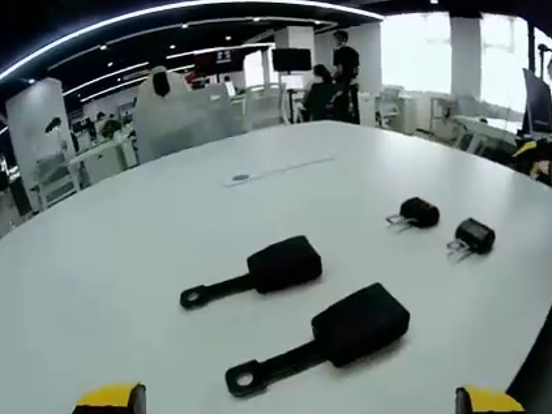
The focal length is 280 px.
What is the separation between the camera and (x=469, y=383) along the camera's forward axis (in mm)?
144

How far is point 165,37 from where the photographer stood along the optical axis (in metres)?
4.453

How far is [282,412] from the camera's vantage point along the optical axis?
0.156 metres

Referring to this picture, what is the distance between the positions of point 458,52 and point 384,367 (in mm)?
4662

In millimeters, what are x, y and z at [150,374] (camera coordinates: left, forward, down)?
(113, 190, 138)

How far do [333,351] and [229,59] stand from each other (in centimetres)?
601.9

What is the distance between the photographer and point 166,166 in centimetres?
73.9

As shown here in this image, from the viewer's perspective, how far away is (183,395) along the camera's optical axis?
17.2 cm

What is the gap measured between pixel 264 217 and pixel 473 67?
4.395 meters

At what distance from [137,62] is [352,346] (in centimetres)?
657.6

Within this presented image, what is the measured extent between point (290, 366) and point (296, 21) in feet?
19.402

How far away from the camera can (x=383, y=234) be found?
0.341 metres

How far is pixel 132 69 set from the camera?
4975 mm

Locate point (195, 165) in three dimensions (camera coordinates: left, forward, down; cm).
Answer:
(21.3, 70.6, -11.5)

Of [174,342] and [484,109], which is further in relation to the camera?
[484,109]

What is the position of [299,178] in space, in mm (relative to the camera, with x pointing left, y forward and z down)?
(-45, 536, -56)

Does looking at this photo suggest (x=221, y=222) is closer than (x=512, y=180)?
Yes

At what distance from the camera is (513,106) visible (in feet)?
8.405

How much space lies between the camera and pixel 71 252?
15.46 inches

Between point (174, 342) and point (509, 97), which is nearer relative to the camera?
point (174, 342)

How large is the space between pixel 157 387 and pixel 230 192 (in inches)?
14.58

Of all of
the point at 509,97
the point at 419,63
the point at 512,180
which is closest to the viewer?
the point at 512,180

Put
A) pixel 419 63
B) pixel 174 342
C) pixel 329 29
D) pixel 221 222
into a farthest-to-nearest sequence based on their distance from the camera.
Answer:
pixel 329 29
pixel 419 63
pixel 221 222
pixel 174 342
